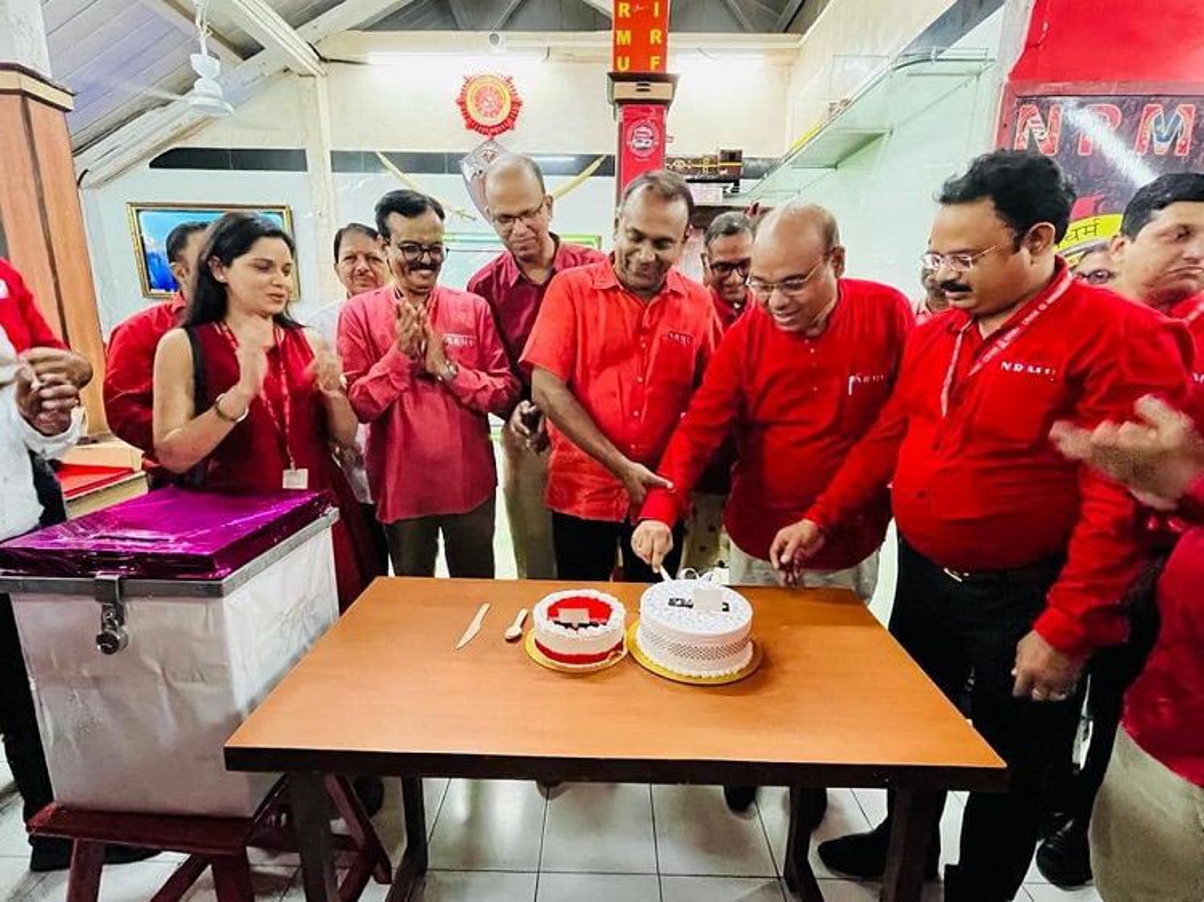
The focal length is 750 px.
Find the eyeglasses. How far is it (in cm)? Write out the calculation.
Pixel: (785, 283)
Edge pixels: (753, 294), (830, 252)
Apparent span = √((830 - 753)² + (294 - 252)²) = 88 px
Real span ≈ 17.6 cm
Depth = focal length × real span / apparent span = 750 × 17.6 / 88 = 150.0 cm
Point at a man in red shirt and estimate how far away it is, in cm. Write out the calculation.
Pixel: (514, 326)
Edge pixels: (520, 156), (530, 576)
Apparent span = √((530 - 520)² + (576 - 156)²) = 420 px
Real span ≈ 120.5 cm
Depth = focal length × real span / apparent span = 750 × 120.5 / 420 = 215.2 cm
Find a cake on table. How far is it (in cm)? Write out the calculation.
Pixel: (695, 628)
Edge pixels: (639, 613), (752, 644)
Apparent span = √((752 - 639)² + (644 - 613)²) = 117 px
Real span ≈ 18.5 cm
Depth = focal length × real span / apparent span = 750 × 18.5 / 117 = 118.6 cm
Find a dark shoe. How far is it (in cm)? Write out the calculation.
Pixel: (61, 854)
Edge pixels: (29, 854), (159, 851)
Apparent span = √((159 - 29)² + (854 - 851)²) = 130 px
Real span ≈ 27.8 cm
Depth = focal length × real span / apparent span = 750 × 27.8 / 130 = 160.4 cm
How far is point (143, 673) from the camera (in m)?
1.16
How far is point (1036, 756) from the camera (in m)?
1.33
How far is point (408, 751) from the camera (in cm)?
100.5
